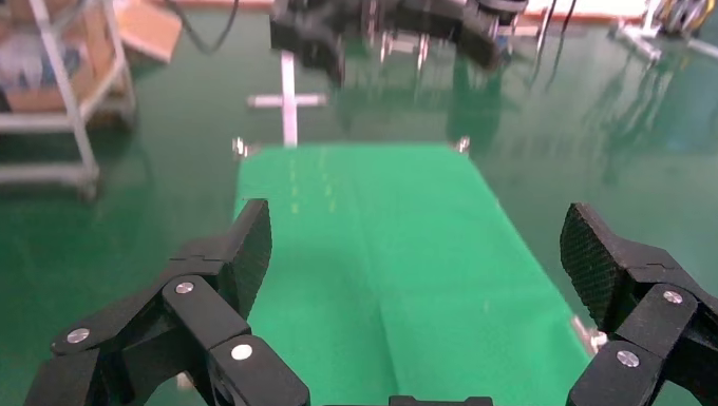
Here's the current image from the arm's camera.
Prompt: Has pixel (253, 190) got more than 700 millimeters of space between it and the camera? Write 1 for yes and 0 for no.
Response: 1

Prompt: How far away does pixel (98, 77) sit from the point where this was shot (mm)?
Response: 2483 millimeters or so.

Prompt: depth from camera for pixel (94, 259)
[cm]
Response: About 203.8 centimeters.

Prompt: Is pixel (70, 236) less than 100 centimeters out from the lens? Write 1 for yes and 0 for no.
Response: 0

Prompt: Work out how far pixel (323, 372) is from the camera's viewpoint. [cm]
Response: It's roughly 73.2 centimeters from the lens.

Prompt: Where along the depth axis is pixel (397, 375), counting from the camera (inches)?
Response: 28.5 inches from the camera.

